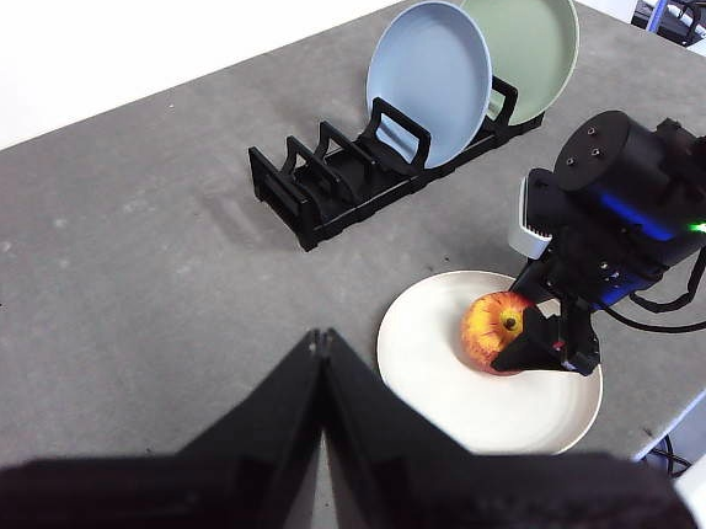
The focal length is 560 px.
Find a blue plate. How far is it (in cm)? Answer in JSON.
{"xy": [429, 68], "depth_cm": 69.1}
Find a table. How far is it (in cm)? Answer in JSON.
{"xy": [105, 272], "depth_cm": 63.2}
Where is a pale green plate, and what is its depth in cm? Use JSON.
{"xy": [528, 25], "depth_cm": 72.6}
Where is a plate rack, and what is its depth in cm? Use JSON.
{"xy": [343, 178], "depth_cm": 65.2}
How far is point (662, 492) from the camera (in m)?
0.052
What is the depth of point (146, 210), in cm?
69.7
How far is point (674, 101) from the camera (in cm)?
80.5
